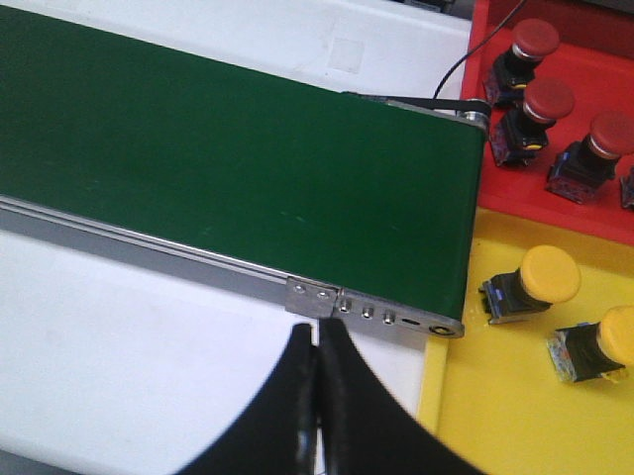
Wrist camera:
Tell me where the red button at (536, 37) is, measured from the fingertips: x, y, z in inches, camera axes x forward, y right, z up.
(11.0, 6.9, 7.2)

